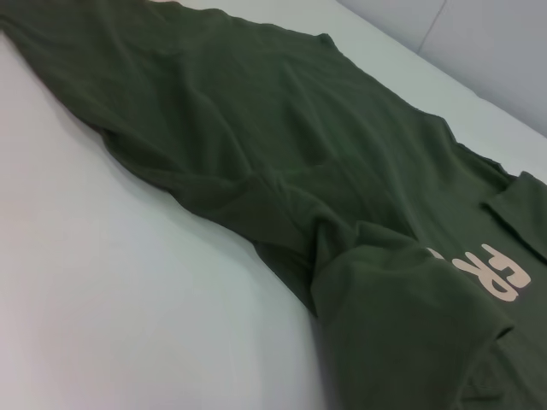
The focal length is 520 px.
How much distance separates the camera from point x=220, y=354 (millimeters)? approx. 243 mm
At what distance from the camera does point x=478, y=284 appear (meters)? approx. 0.387 m
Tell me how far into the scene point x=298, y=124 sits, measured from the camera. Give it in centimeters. approx. 49.2 cm
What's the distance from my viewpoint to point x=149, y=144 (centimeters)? approx. 33.7 cm
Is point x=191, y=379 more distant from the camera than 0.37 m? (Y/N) N
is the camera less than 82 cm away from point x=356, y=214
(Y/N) Y
